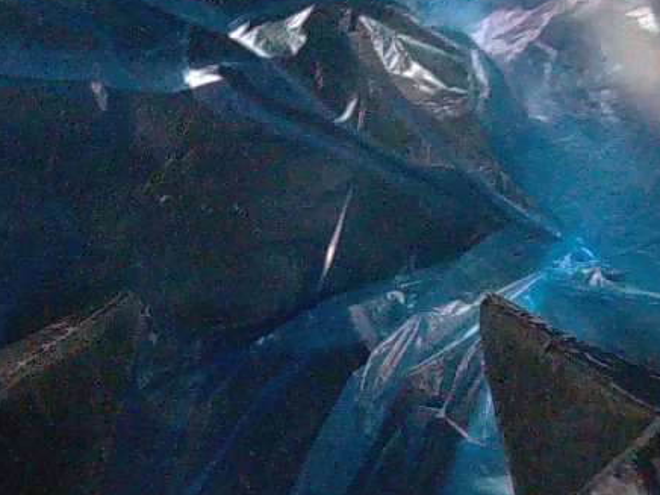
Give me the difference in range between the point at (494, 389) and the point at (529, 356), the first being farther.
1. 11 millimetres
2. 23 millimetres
2. 23 millimetres
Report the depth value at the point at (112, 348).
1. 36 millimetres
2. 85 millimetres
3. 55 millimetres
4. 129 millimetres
4. 129 millimetres
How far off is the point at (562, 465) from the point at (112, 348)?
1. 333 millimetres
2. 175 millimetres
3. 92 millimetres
3. 92 millimetres
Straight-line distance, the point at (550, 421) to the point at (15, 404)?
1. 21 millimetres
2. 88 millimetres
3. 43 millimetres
2. 88 millimetres
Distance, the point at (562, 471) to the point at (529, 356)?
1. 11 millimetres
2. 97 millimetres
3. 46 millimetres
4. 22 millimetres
4. 22 millimetres
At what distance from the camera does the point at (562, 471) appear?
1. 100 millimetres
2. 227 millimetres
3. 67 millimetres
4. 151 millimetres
1. 100 millimetres
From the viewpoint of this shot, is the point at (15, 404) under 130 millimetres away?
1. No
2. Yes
2. Yes
